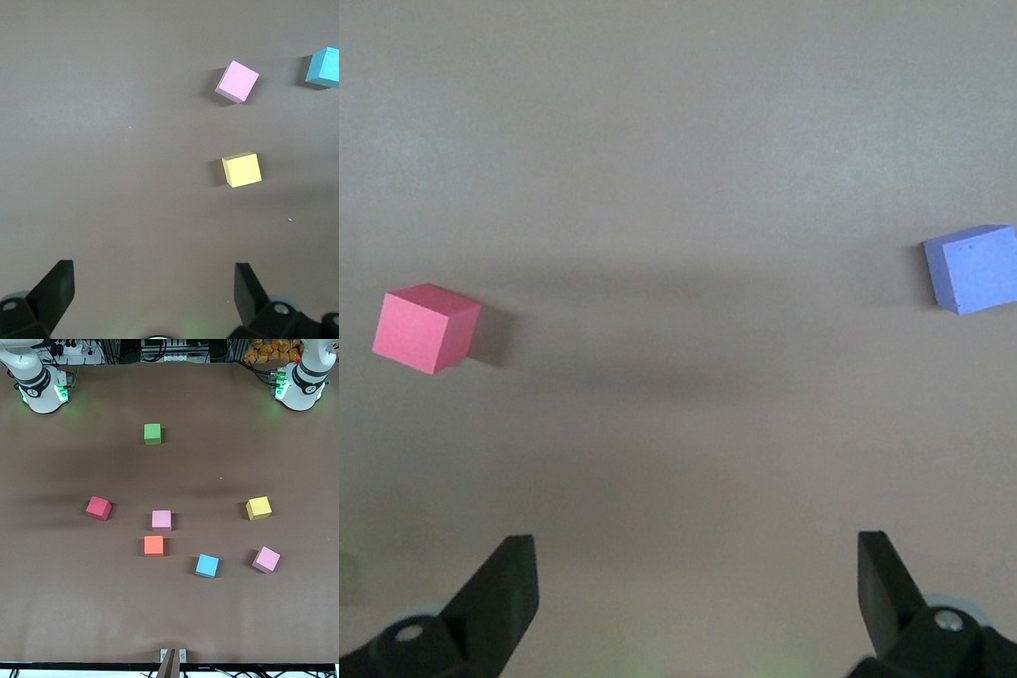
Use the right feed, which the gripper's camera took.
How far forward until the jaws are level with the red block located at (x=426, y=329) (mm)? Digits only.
331

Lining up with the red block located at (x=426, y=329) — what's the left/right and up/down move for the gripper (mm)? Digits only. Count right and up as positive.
(-263, 32)

